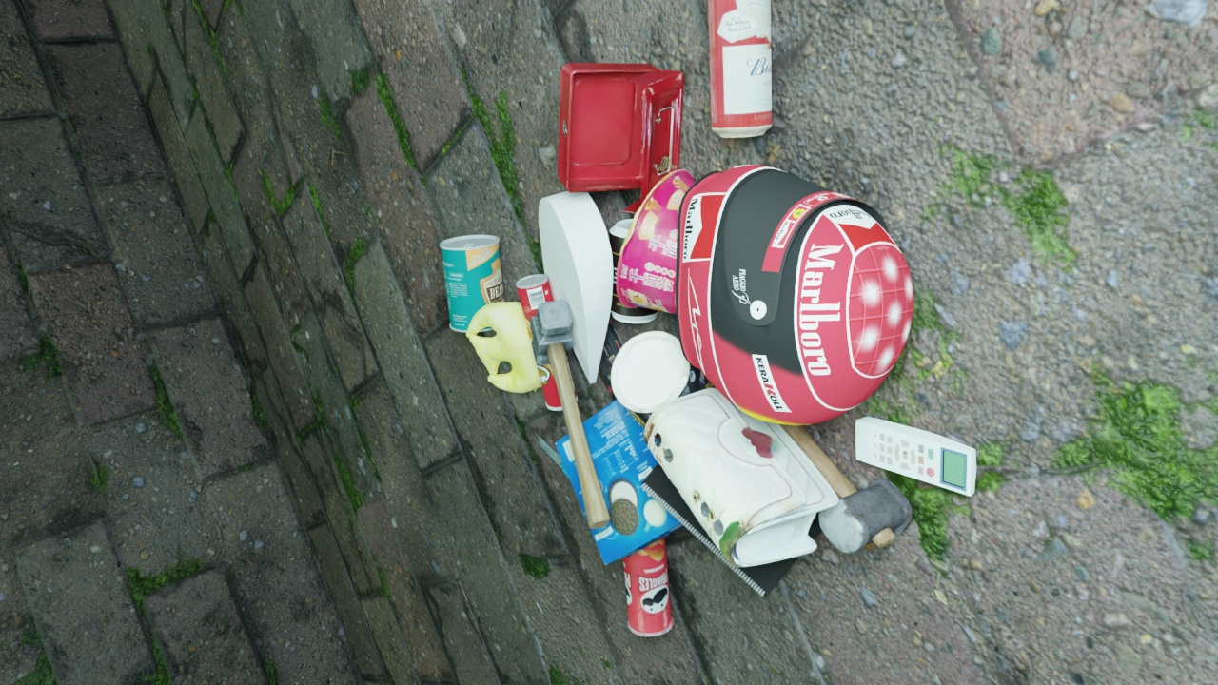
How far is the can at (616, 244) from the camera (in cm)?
117.3
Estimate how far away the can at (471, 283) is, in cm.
147.7
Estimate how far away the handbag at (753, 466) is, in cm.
96.7
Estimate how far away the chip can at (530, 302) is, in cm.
136.8
